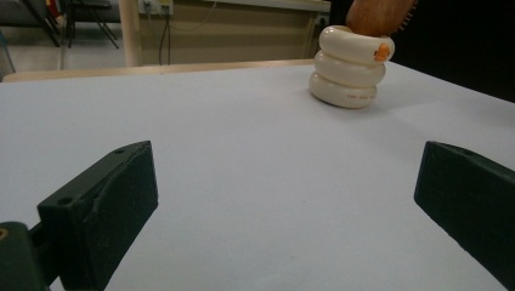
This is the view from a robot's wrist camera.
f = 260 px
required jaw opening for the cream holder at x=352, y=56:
3.7 in
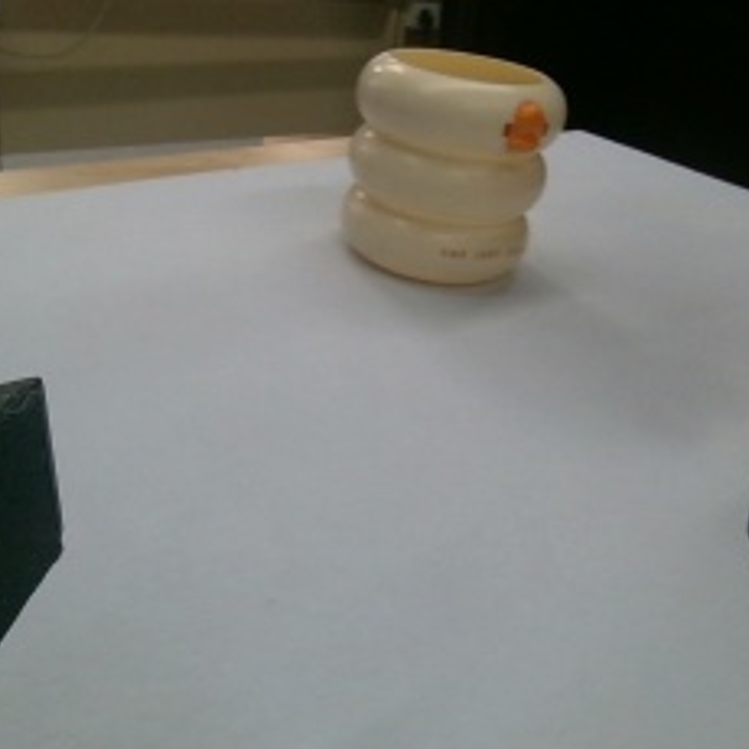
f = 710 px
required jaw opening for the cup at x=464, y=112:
3.8 in
